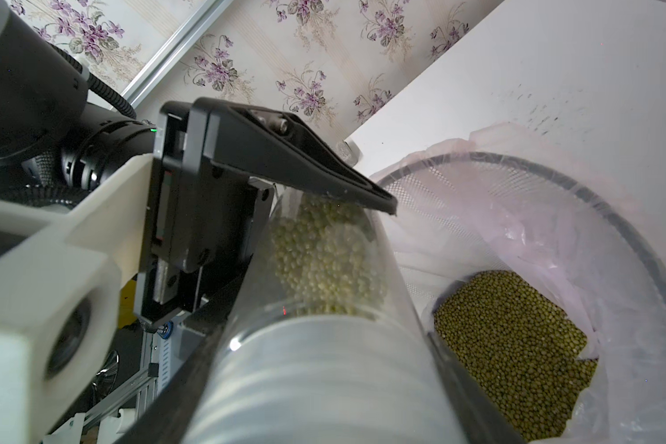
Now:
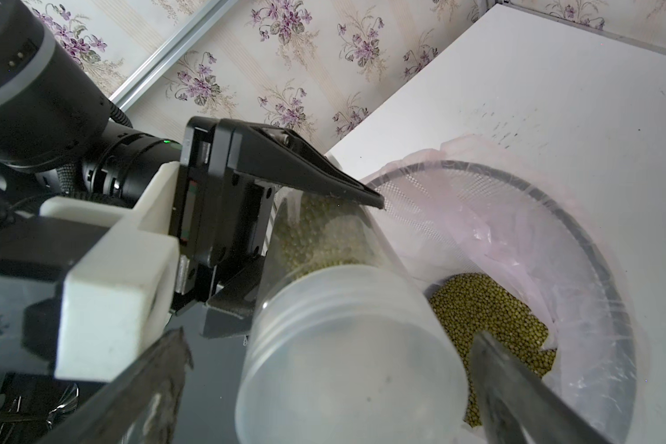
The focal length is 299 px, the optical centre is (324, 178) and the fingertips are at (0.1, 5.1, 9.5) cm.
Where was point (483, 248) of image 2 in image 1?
[515, 248]
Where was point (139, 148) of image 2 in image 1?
[121, 137]
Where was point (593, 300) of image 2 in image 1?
[655, 326]
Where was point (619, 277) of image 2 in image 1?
out of view
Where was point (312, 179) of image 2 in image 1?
[306, 175]
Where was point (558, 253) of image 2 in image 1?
[609, 264]
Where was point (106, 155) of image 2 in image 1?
[86, 144]
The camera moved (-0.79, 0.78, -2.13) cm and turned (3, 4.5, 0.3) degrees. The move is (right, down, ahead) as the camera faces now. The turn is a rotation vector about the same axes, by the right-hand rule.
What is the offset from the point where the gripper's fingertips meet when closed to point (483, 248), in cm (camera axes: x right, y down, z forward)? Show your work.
Same point in image 1: (515, 248)
Lens distortion: small, but non-square pixels can throw off triangulation
Depth ≈ 30.3 cm
Right of the camera ≈ 16.1 cm
Down from the camera ≈ 6.6 cm
From the fingertips = (right, down, depth) - fingertips = (16.1, 6.6, 30.3) - (0.1, 5.1, 9.5) = (16.0, 1.5, 20.8) cm
Would closing now pinch that exact spot? no
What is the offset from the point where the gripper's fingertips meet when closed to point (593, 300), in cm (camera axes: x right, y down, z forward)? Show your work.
Same point in image 1: (655, 326)
Lens distortion: small
With the camera's turn undone = (655, 326) rotated by (-3, -4.5, -0.3) degrees = (615, 332)
Shift in y = 332 - 300 = 32 px
Pixels from centre = 332 - 178 = 154 px
Depth = (focal length × move down - pixels from centre × move ahead) / shift = (299 × 0.78 - 154 × (-2.13)) / 32 = (233.22 - (-328.02)) / 32 = 561.24 / 32 = 17.5 cm
Right of the camera ≈ 15.8 cm
Down from the camera ≈ 6.7 cm
From the fingertips = (right, down, depth) - fingertips = (15.8, 6.7, 17.5) - (0.1, 5.1, 9.5) = (15.7, 1.6, 8.0) cm
Would closing now pinch that exact spot? no
